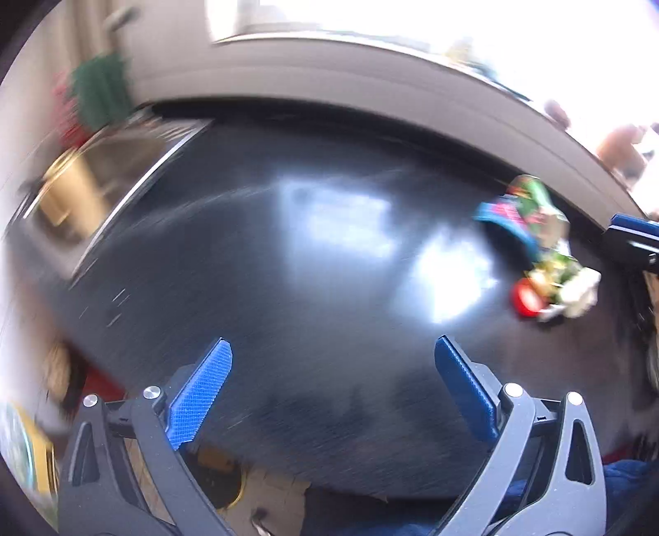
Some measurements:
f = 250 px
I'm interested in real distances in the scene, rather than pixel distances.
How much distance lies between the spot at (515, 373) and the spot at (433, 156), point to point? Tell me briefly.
I get 38.5 centimetres.

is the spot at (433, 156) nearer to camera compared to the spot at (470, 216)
no

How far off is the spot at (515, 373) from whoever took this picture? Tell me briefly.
The camera is 21.8 centimetres from the spot at (515, 373).

